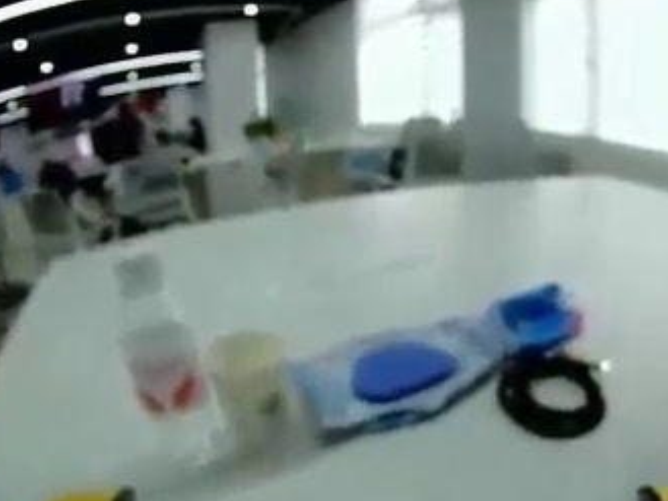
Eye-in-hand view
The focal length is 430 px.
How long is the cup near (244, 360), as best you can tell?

I'd guess 93 millimeters.

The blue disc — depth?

Somewhere near 417 millimeters.

